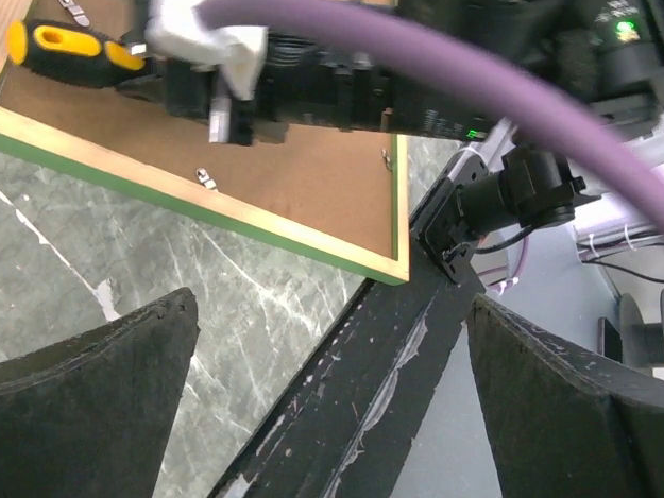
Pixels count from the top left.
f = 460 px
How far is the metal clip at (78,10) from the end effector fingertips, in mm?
267 millimetres.
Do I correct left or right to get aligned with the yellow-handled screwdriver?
Left.
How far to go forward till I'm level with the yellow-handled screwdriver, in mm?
132 millimetres.
